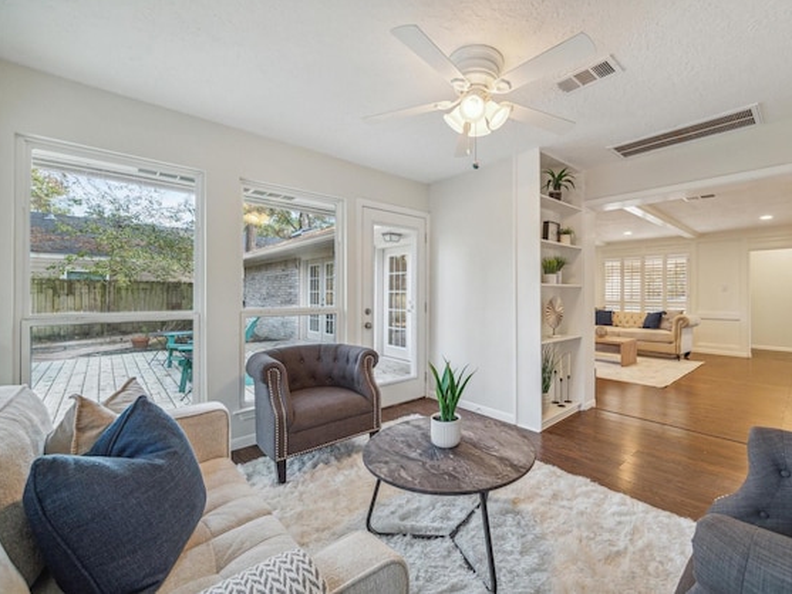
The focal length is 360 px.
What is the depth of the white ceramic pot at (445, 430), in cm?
186.2
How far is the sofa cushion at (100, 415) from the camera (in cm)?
122.5
